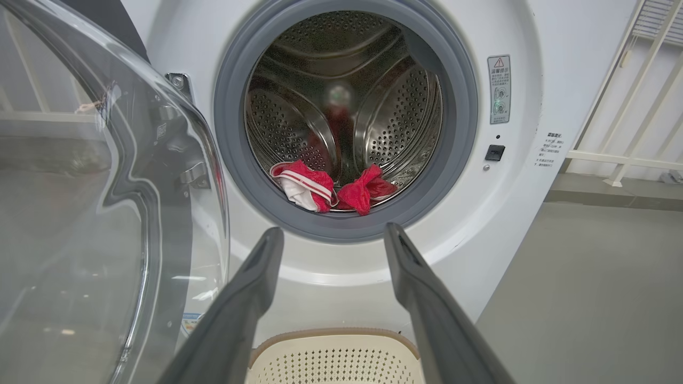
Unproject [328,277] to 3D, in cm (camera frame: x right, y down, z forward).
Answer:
(-2.0, 14.6, 42.0)

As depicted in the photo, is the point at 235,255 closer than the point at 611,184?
Yes

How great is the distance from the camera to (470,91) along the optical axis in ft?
0.974

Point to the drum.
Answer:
(395,106)

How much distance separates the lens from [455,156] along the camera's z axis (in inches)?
13.25

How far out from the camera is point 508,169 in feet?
1.137

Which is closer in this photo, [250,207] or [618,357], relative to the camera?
[250,207]

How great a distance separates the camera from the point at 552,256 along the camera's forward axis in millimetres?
855

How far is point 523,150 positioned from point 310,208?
30.4 cm

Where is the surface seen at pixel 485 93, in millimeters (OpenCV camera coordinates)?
(168, -109, 300)

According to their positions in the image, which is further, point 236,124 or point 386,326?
point 386,326

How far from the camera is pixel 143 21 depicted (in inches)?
8.97

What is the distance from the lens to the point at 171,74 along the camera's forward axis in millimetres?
264

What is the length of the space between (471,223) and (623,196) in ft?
4.188

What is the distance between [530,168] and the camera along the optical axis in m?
0.332

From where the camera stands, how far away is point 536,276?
2.520ft

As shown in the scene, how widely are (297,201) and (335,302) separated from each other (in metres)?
0.180

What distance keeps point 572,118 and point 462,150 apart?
0.129m
